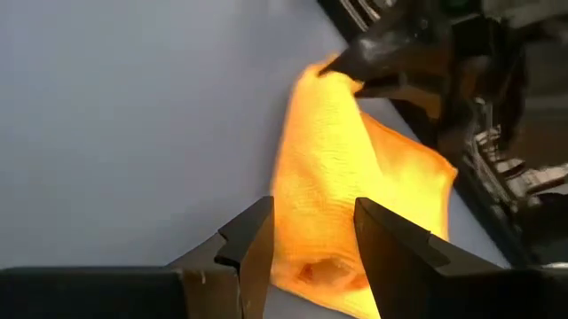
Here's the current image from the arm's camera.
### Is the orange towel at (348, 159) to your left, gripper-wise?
nope

